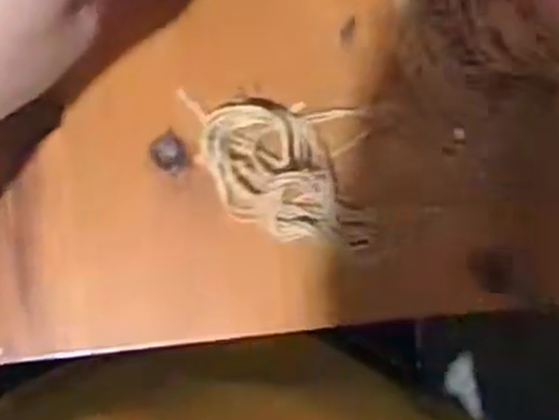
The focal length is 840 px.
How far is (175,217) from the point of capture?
38.6 centimetres

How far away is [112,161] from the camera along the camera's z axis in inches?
15.22

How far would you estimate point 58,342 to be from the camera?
37.8 centimetres

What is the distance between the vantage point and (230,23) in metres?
0.39

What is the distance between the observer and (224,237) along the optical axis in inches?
15.17

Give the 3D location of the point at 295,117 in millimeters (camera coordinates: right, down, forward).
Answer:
(7, -43, 383)

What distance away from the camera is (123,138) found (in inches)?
15.24

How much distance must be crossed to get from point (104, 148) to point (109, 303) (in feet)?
0.23

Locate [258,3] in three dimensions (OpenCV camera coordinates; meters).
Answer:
(-0.010, -0.099, 0.396)

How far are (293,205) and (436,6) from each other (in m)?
0.11

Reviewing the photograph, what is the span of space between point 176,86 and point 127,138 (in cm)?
3.3

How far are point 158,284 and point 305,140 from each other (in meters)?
0.09

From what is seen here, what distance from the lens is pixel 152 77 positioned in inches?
15.31

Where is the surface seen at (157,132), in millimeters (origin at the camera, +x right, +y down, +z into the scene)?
(-57, -36, 387)

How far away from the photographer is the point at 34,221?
15.22 inches

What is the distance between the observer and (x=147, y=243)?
38.5 cm

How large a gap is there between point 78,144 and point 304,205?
0.11 meters

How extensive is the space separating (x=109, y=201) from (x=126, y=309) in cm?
5.0
